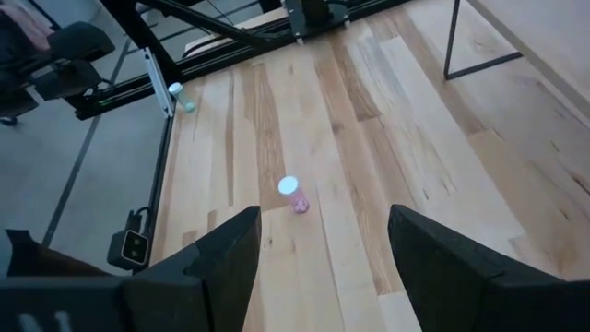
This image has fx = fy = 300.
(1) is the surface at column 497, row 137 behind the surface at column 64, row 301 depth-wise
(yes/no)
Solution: yes
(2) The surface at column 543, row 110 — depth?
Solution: 402 mm
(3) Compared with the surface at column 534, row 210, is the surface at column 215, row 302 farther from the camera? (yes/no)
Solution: no
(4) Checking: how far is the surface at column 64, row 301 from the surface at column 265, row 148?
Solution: 483 mm
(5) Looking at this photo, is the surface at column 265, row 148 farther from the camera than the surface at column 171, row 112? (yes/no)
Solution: no
